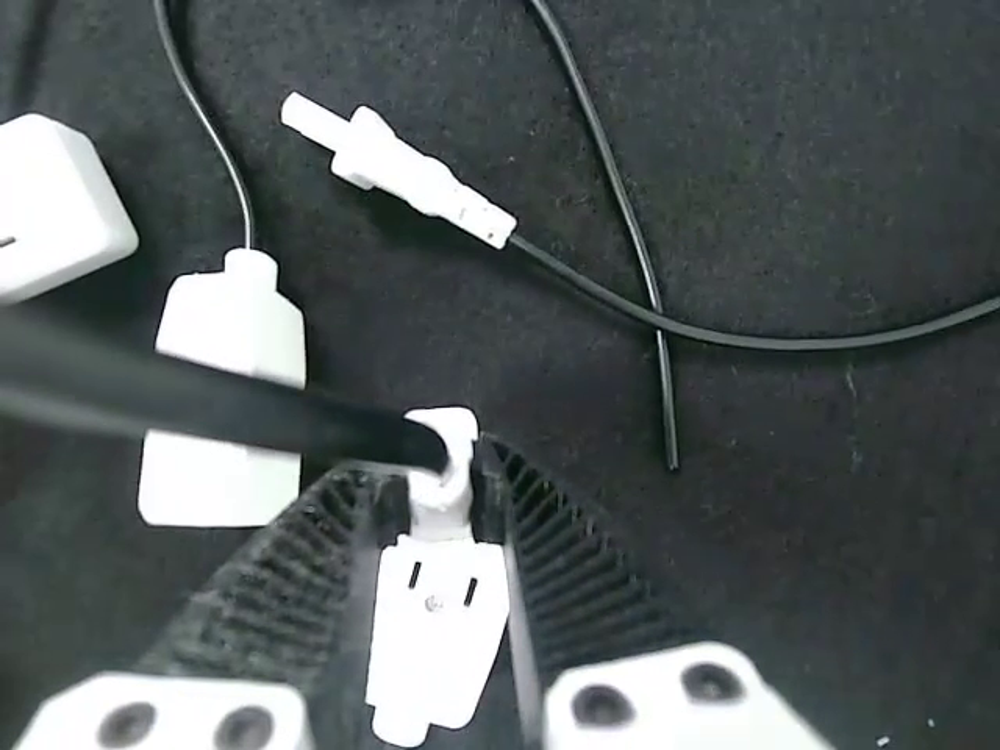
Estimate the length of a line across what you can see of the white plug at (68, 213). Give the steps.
Physical size ≈ 3.1 cm
Opposite edges: (68, 128), (68, 280)
Apparent size = 280 − 128 = 152 px
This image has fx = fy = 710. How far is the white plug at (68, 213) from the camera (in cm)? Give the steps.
Depth = focal length × physical size ÷ apparent size = 710 × 3.1 ÷ 152 = 14.5 cm
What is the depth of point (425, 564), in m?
0.144
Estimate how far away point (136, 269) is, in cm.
16.3
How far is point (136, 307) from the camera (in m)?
0.163
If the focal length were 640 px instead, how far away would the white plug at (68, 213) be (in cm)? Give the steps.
Depth = focal length × physical size ÷ apparent size = 640 × 3.1 ÷ 152 = 13.1 cm
